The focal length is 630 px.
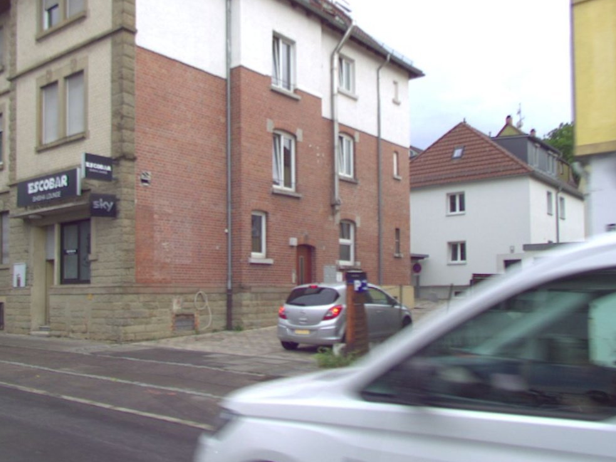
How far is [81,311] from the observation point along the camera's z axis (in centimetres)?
1602

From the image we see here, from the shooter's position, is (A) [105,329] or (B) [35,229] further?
(B) [35,229]

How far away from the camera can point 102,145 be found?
1599cm

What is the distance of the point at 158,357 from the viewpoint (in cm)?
1256

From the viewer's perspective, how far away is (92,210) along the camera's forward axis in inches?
636

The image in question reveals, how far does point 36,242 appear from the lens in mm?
17870

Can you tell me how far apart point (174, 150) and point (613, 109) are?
11.1 meters

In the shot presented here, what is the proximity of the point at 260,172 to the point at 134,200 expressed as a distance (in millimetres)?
4593

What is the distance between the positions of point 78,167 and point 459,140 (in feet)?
89.6

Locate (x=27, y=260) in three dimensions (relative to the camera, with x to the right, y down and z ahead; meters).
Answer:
(-8.32, 0.84, 17.88)

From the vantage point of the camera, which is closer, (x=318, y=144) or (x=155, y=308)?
(x=155, y=308)

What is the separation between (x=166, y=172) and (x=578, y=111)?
10559mm

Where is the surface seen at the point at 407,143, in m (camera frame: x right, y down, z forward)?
(4.28, -3.72, 28.20)

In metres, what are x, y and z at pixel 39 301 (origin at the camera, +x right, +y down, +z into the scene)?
(-7.94, 2.00, 17.79)

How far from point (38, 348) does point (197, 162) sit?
6.55m

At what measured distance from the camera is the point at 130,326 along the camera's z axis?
1518 centimetres

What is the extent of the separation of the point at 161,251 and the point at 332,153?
896 cm

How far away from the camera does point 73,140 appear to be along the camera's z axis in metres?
16.6

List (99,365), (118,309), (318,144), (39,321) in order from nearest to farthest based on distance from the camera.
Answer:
(99,365) → (118,309) → (39,321) → (318,144)

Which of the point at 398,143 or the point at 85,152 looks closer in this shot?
the point at 85,152

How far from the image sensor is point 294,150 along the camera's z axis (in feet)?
67.9

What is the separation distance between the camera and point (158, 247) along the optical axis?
1621cm

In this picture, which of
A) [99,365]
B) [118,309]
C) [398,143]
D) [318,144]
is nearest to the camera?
[99,365]
